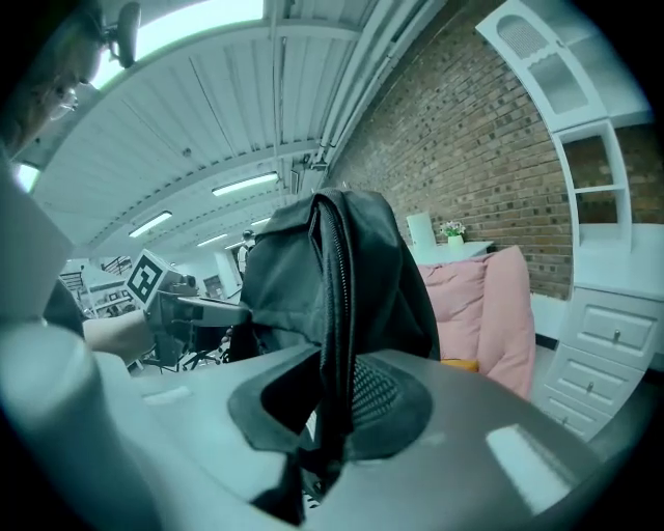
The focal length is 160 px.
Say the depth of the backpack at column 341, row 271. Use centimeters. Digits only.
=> 9.8
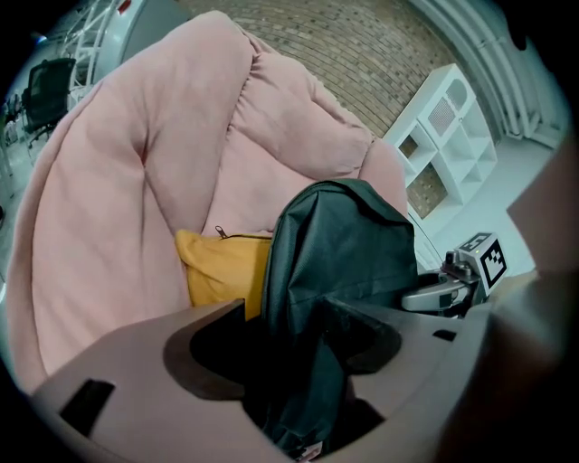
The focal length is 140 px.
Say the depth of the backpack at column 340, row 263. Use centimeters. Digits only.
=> 11.2
